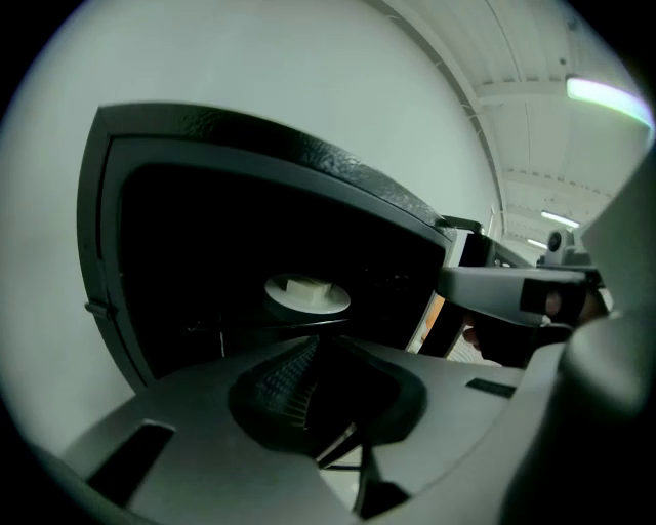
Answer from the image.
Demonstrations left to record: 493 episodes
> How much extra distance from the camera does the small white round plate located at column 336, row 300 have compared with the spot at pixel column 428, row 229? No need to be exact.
About 12 cm
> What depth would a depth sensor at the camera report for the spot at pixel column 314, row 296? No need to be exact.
About 23 cm
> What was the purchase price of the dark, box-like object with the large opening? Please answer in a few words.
The photo cannot show that.
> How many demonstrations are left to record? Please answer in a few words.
493 episodes
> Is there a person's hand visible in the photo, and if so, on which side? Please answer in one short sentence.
Yes, part of a hand is visible on the right side.
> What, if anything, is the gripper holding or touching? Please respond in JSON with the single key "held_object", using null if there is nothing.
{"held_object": null}
